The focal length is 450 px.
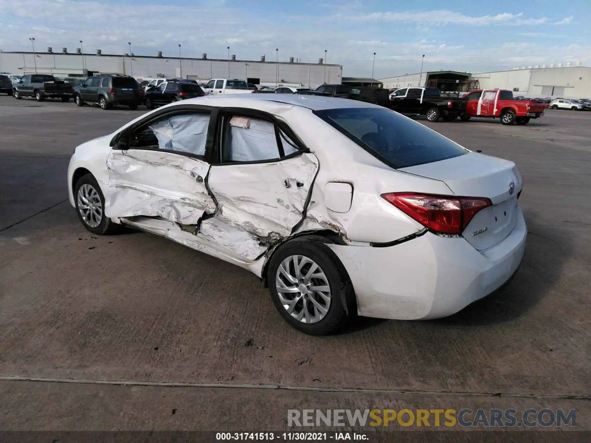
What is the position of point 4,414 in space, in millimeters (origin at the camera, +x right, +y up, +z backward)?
(-1588, -1052, -2443)

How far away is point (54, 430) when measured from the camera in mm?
2355

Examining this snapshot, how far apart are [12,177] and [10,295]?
189 inches

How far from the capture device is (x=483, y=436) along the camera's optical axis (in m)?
2.41

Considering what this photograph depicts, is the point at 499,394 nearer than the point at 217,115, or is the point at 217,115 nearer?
the point at 499,394

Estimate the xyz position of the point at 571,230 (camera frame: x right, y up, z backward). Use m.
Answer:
(3.50, -0.12, -5.68)

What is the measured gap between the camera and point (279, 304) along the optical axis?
335cm

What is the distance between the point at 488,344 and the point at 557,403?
62 centimetres

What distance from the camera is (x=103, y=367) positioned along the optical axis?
286cm

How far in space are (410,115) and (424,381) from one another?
83.6ft

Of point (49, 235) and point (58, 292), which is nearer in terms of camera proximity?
point (58, 292)

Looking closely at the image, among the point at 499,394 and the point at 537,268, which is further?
the point at 537,268

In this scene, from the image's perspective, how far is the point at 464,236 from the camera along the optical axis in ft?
9.18

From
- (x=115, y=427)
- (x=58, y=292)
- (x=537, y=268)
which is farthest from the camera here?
(x=537, y=268)

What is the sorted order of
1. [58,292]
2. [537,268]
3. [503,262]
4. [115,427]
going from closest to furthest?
1. [115,427]
2. [503,262]
3. [58,292]
4. [537,268]

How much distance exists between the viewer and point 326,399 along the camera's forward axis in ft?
8.69

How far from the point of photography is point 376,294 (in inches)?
116

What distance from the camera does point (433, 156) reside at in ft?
11.2

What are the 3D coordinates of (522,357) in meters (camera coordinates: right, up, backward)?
(1.57, -0.93, -3.09)

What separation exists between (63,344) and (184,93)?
83.3ft

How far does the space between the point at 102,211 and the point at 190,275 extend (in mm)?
1449

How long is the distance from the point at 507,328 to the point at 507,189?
1095 millimetres

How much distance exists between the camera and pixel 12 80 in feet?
147
